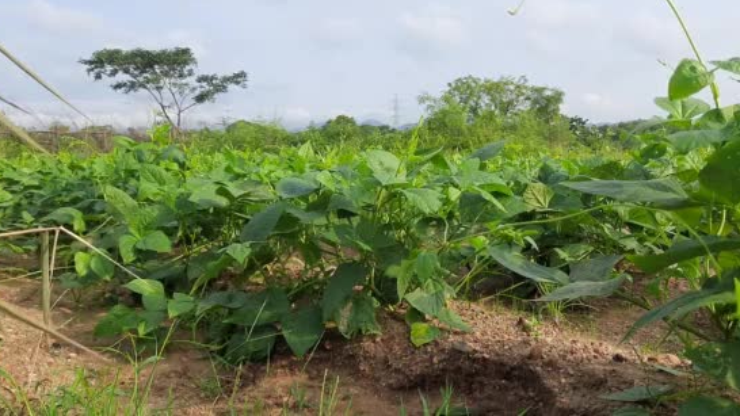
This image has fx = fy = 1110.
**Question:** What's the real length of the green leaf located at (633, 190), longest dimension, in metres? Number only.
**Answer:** 0.123

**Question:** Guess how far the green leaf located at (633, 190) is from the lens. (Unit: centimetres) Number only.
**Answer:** 106.7

